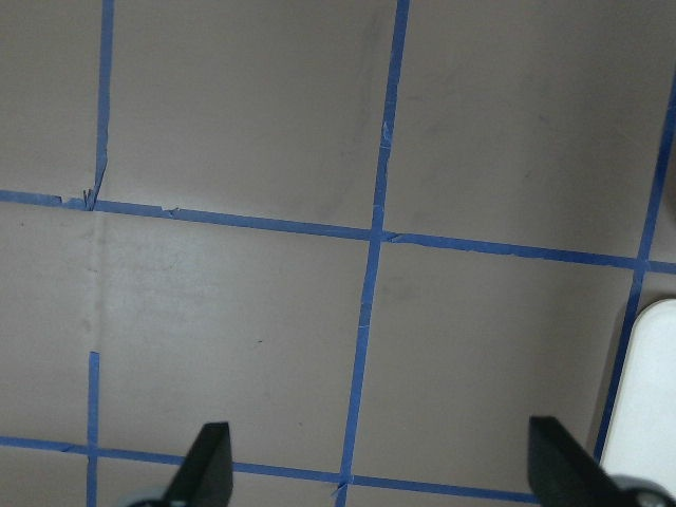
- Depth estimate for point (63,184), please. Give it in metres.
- Seen from the camera, point (63,184) lies at a depth of 0.430 metres.
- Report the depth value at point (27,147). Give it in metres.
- From the lens, point (27,147) is about 0.425 metres away.
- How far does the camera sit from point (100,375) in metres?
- From the viewpoint of this photo, point (100,375) is 0.462 metres away.
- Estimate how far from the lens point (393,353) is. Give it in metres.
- Point (393,353) sits 0.454 metres from the camera.
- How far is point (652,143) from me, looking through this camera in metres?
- Point (652,143) lies at roughly 0.417 metres from the camera.
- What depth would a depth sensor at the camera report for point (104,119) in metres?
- The depth of point (104,119) is 0.420 metres.
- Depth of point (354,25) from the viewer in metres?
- The photo places point (354,25) at a depth of 0.404 metres.
